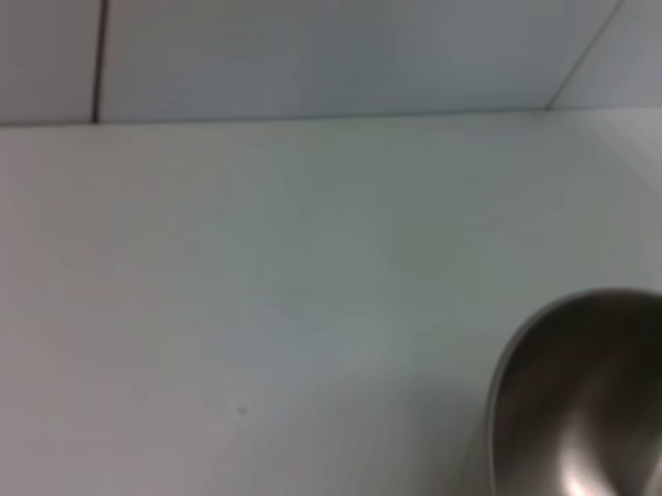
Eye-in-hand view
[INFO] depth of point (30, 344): 10.9 inches
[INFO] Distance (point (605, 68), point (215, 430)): 18.9 inches
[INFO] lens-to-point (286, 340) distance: 12.5 inches
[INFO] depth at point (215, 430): 10.8 inches
